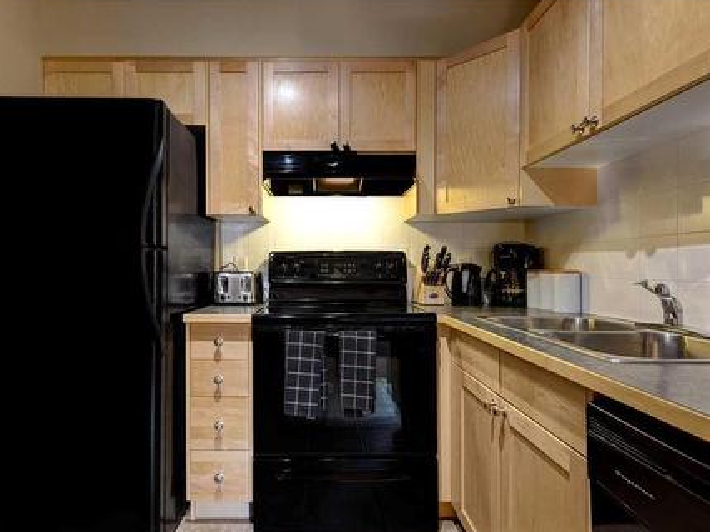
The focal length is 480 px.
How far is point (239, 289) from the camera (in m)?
2.426
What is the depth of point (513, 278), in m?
2.391
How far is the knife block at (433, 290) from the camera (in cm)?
241.6
